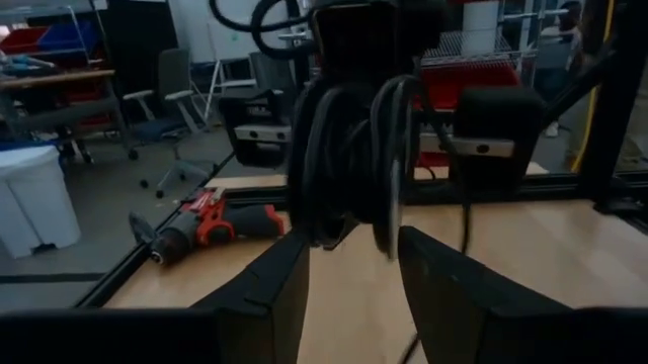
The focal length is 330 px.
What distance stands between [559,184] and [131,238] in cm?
243.5

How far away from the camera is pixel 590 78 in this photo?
0.487 metres

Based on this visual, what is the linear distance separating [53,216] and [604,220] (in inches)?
107.65

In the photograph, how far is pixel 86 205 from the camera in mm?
2791

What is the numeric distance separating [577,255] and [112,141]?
548.2 cm

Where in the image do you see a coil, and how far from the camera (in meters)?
(349, 152), 0.124 meters

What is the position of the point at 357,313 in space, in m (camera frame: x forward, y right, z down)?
(0.367, 0.036, 0.145)

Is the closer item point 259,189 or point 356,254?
point 356,254

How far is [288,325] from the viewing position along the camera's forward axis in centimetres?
7.1

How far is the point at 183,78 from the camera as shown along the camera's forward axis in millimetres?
2861

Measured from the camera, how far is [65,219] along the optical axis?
7.114 feet

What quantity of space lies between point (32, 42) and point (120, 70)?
151.9 centimetres

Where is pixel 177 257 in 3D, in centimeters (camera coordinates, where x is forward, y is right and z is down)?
(48.4, -22.0, 10.8)

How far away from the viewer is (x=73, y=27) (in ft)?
13.949

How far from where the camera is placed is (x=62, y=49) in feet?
13.909

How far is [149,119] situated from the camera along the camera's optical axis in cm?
311.9

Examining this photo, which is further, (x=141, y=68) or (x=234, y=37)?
(x=234, y=37)

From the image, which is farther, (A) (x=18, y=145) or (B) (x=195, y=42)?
(B) (x=195, y=42)
